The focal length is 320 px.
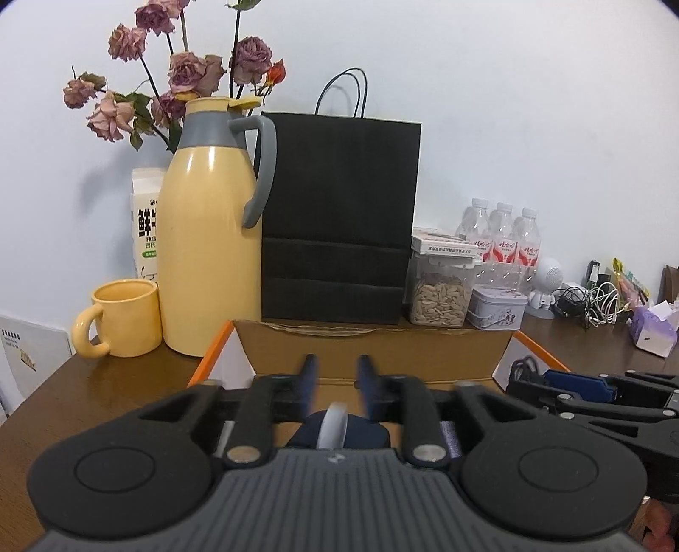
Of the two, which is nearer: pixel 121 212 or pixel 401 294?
pixel 401 294

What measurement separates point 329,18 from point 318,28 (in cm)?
3.5

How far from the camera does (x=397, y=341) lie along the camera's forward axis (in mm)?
327

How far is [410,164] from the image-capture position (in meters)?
0.445

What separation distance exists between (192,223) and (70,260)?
0.551 meters

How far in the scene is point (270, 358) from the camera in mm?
321

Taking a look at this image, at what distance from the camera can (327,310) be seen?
1.652 feet

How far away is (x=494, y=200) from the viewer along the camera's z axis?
58.5 cm

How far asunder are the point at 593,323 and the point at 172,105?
91.7 centimetres

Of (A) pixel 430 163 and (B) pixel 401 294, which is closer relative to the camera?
(B) pixel 401 294

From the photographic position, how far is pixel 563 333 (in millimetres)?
510

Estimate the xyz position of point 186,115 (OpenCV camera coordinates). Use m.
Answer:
(-0.182, -0.204, 0.311)

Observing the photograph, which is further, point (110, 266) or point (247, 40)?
point (110, 266)

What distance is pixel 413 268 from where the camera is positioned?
1.661 feet

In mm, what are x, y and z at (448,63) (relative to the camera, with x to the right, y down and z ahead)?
(225, -448, 497)

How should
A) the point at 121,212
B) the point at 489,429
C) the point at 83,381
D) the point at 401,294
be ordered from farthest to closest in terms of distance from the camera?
the point at 121,212
the point at 401,294
the point at 83,381
the point at 489,429

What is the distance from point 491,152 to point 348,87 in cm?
31.5

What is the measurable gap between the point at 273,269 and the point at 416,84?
443 millimetres

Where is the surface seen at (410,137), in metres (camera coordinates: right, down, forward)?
(0.109, -0.222, 0.432)

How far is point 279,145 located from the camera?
44.5 cm

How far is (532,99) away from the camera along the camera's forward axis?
1.703 ft

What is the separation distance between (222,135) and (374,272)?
0.300 meters

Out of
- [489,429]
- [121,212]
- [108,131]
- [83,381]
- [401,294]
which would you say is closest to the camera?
[489,429]
